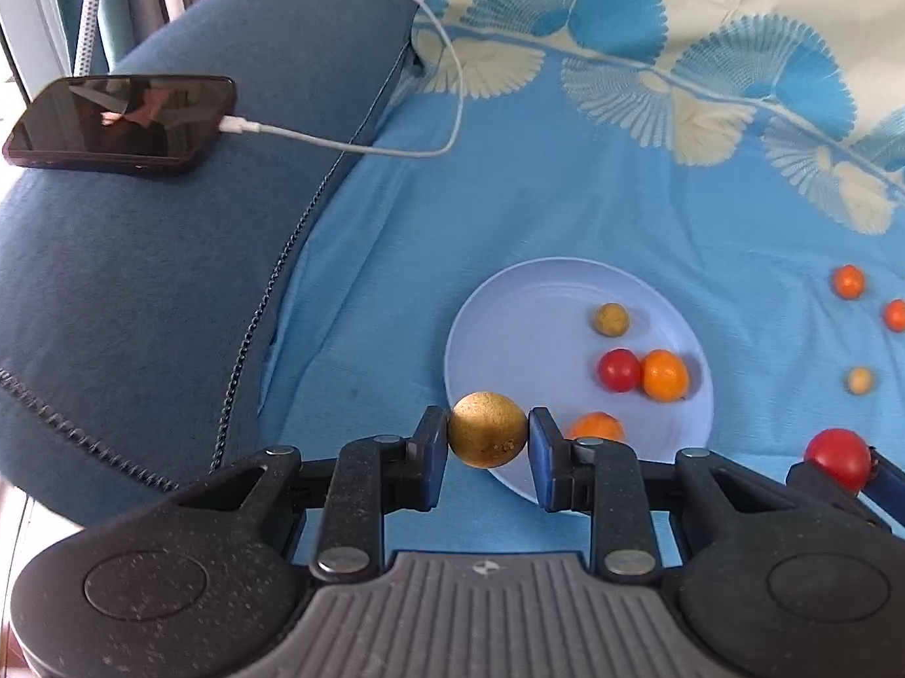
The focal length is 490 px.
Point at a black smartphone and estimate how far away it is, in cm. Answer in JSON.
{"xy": [112, 124], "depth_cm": 20.4}
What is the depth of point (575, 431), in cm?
29.8
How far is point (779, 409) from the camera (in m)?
0.357
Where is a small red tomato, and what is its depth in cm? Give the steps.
Location: (618, 366)
Edges: (619, 349), (619, 391)
Apparent span = 391 - 349 = 42 px
Actual span ~ 3.1 cm
Distance from the camera = focal length * actual span / apparent span = 490 * 3.1 / 42 = 36.2 cm
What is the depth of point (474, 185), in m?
0.445
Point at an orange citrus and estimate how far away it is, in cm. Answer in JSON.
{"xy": [665, 375], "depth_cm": 33.3}
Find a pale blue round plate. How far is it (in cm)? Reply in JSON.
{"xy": [523, 339], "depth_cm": 35.6}
